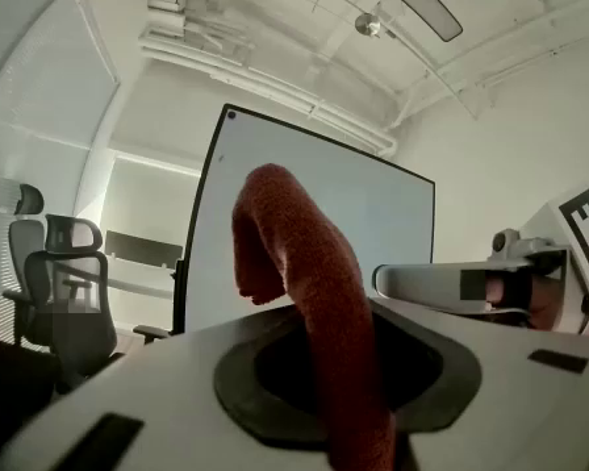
(1) What is the depth value of pixel <205, 91>?
[a] 1.7 ft
[b] 4.0 ft
[c] 6.2 ft
[d] 2.6 ft
Solution: c
(2) Compute the depth of pixel <175, 216> in camera coordinates.
[a] 6.8 ft
[b] 3.7 ft
Solution: a
(3) Estimate depth: pixel <158, 223>.
[a] 1.5 ft
[b] 3.1 ft
[c] 6.6 ft
[d] 13.8 ft
Solution: c
(4) What depth would a depth sensor at the camera report for pixel <434, 98>?
[a] 3.1 ft
[b] 5.9 ft
[c] 0.8 ft
[d] 1.6 ft
Solution: b
(5) Not the pixel distance, the real one: how far is pixel <434, 98> from pixel <235, 45>?
[a] 8.5 ft
[b] 4.4 ft
Solution: a
(6) How far is pixel <205, 91> away from pixel <175, 216>?
[a] 13.0 ft
[b] 21.8 ft
[c] 7.8 ft
[d] 4.7 ft
Solution: d
(7) Depth of pixel <195, 159> from the viewer?
[a] 14.0 ft
[b] 3.0 ft
[c] 30.3 ft
[d] 6.5 ft
Solution: d
(8) Estimate the real-world distance between pixel <195, 159> and pixel <374, 62>.
[a] 8.2 ft
[b] 12.7 ft
Solution: a
